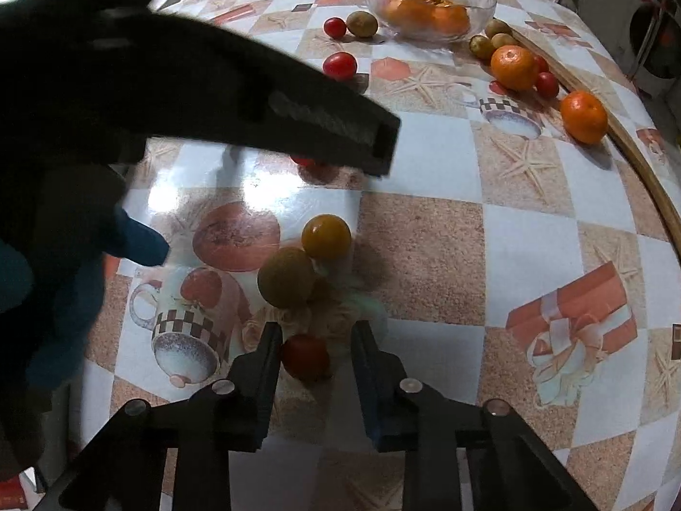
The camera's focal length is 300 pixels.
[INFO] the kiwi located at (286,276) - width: 2.6 cm
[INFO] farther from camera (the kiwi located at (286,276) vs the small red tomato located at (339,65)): The small red tomato
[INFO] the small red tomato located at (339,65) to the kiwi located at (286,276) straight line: 14.9 cm
